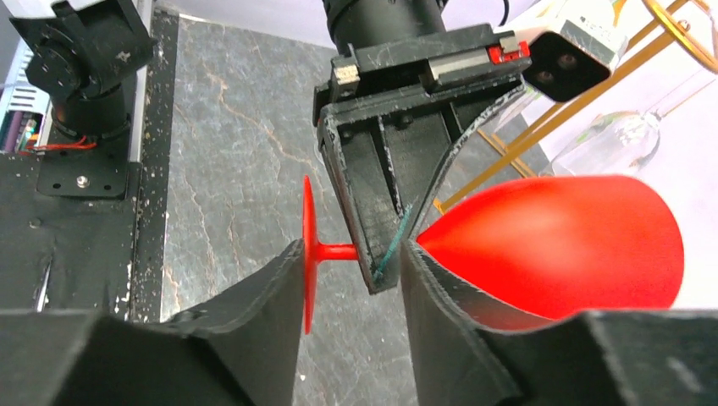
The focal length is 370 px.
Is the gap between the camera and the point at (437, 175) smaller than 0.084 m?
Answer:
no
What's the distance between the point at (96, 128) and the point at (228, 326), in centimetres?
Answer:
About 40.8 cm apart.
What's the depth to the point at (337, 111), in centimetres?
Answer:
The camera is 15.8 cm from the point at (337, 111).
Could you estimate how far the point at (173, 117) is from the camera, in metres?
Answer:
Approximately 0.453 m.
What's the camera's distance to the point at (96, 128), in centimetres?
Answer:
Looks like 37.4 cm.
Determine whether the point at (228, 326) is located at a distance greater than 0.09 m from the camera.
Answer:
no
